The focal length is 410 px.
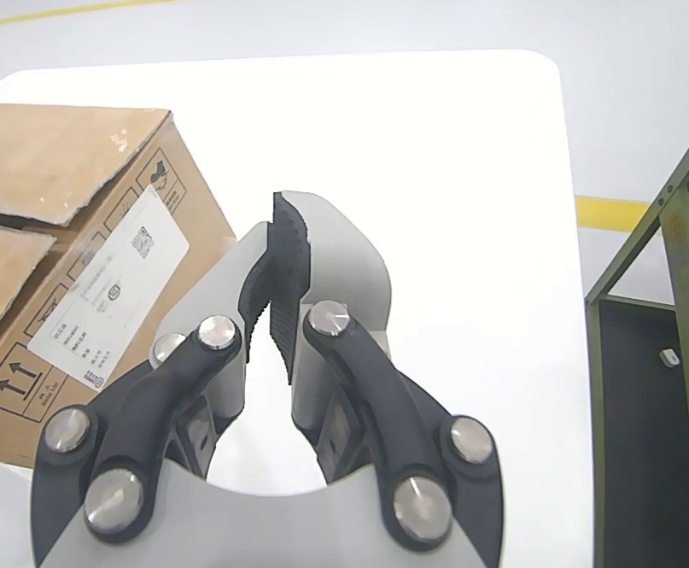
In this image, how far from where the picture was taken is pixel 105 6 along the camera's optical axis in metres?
2.162

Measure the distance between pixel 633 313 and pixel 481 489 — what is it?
949mm

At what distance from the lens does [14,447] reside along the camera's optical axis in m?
0.216

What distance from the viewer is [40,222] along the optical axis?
22.8cm

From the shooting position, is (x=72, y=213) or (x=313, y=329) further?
(x=72, y=213)

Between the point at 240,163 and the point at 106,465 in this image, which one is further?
the point at 240,163

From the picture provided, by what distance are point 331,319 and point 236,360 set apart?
0.86 inches

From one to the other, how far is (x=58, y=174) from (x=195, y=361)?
0.830 feet

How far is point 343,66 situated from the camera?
20.67 inches

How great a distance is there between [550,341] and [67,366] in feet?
1.099

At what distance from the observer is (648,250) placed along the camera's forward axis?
3.409ft

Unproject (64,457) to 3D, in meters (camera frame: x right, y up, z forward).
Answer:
(-0.046, -0.029, 0.063)

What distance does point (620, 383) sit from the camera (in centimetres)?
80.9

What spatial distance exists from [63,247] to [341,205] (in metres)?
0.257

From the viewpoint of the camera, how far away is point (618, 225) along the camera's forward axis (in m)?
1.088

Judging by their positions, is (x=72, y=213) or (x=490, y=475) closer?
(x=490, y=475)

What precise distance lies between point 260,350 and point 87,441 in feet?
0.920

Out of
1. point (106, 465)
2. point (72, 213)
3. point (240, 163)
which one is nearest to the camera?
point (106, 465)

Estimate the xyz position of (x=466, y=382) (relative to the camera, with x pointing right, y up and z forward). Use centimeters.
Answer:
(8.4, -7.1, 31.9)

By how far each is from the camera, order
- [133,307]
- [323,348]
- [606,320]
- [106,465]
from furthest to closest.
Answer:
[606,320]
[133,307]
[323,348]
[106,465]

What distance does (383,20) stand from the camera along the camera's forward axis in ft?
5.483

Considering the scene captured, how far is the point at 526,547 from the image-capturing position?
0.270 meters

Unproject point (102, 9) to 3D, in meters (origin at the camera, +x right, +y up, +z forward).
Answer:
(-1.510, 1.702, 2.132)
